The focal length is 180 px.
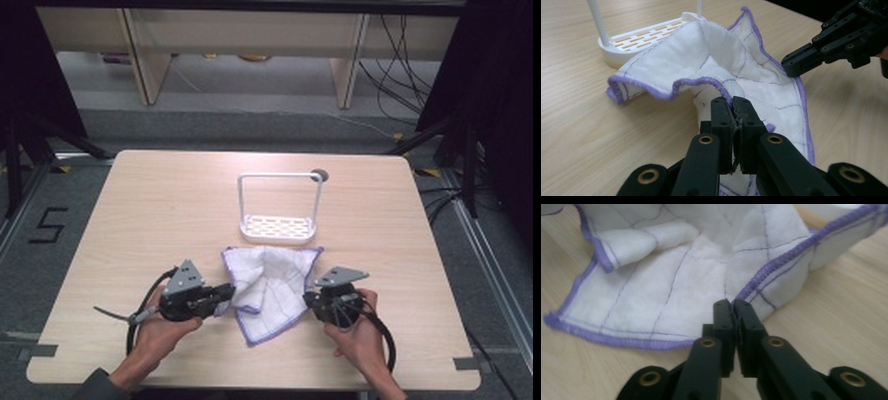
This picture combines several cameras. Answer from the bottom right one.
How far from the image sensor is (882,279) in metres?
0.142

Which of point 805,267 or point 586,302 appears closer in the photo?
point 805,267

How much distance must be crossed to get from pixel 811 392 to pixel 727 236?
0.140 metres

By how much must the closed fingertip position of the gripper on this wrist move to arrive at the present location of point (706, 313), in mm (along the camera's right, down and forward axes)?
(-14, 1, 7)

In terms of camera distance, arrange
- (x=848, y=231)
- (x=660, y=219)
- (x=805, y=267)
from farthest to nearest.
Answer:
(x=660, y=219) > (x=805, y=267) > (x=848, y=231)

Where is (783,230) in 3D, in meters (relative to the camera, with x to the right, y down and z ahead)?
(0.044, -0.046, 0.115)

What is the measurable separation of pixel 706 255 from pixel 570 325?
119 millimetres

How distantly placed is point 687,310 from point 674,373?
0.065 m

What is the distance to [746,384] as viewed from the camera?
4.43 inches

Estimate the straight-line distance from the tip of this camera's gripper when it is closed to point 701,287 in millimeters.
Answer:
34

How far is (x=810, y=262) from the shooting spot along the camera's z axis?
0.115 metres

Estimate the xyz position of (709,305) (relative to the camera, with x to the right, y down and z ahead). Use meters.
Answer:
(-0.003, 0.003, 0.124)

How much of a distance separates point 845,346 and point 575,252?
0.238m

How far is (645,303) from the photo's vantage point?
127mm

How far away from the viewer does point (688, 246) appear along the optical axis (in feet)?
0.533

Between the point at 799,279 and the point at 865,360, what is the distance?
6.9 cm

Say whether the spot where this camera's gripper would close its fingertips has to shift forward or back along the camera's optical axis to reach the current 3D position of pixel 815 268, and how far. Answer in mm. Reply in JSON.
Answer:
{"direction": "forward", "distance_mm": 32}

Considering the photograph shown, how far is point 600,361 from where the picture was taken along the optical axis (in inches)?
4.80

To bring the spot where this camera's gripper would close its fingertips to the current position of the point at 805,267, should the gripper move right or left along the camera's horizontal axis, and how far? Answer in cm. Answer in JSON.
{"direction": "right", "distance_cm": 4.9}

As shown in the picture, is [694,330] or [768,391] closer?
[768,391]

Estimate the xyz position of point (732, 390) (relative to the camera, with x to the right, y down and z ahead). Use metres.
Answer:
(0.011, 0.056, 0.111)

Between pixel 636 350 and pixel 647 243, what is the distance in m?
0.087

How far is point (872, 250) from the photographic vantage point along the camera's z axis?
154mm

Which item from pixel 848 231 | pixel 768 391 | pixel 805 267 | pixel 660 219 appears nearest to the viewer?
pixel 768 391

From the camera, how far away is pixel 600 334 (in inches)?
5.08

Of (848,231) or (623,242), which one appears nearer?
(848,231)

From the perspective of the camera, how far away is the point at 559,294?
0.147m
